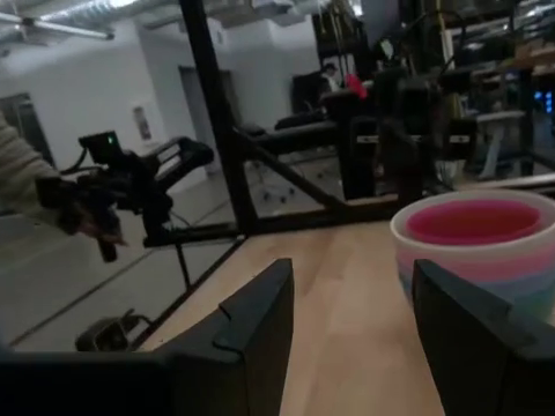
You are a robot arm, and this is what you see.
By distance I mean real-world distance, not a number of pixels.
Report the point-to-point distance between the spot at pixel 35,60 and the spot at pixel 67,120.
about 0.84 metres

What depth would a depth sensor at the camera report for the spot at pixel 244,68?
about 5.16 metres

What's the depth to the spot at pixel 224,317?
about 0.07 metres

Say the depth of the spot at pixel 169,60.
about 5.60 metres

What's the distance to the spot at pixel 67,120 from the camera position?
about 5.39 metres

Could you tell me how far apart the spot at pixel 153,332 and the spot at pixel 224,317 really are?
about 0.49 metres

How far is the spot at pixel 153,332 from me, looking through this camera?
about 0.51 metres

